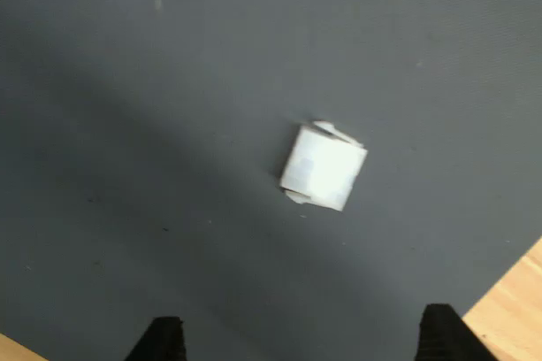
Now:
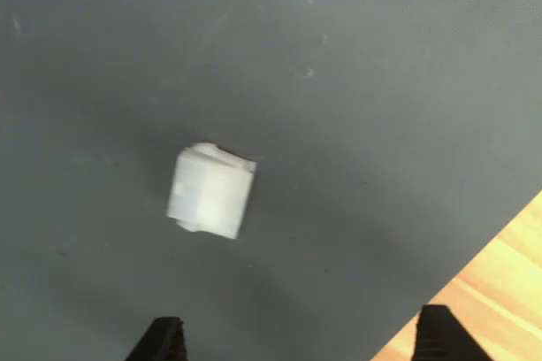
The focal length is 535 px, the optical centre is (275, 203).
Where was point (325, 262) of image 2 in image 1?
[413, 239]
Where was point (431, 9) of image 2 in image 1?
[528, 14]
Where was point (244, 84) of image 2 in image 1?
[362, 69]
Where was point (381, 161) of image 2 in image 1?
[473, 145]
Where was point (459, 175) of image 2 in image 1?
[538, 160]
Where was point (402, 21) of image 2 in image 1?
[505, 22]
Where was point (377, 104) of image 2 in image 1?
[476, 93]
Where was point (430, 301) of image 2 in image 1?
[501, 278]
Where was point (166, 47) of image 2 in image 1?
[298, 32]
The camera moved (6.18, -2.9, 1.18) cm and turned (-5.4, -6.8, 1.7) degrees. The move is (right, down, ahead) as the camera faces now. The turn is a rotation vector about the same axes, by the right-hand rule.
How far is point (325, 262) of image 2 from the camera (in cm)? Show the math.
In image 1: (413, 239)
Lens distortion: small
With the camera's turn undone = (413, 239) rotated by (5.4, 6.8, -1.7) degrees = (483, 184)
Disparity in x = 483 - 325 = 158 px
Pixels from centre = 483 - 275 = 208 px
Depth = (focal length * move right - pixels from centre * move ahead) / disparity = (535 * 6.18 - 208 * 1.18) / 158 = (3306.3 - 245.44) / 158 = 3060.86 / 158 = 19.4 cm
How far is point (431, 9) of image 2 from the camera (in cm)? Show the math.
In image 1: (528, 14)
Lens distortion: small
With the camera's turn undone = (528, 14) rotated by (5.4, 6.8, -1.7) degrees = (616, -70)
Disparity in x = 616 - 431 = 185 px
Pixels from centre = 616 - 275 = 341 px
Depth = (focal length * move right - pixels from centre * move ahead) / disparity = (535 * 6.18 - 341 * 1.18) / 185 = (3306.3 - 402.38) / 185 = 2903.92 / 185 = 15.7 cm
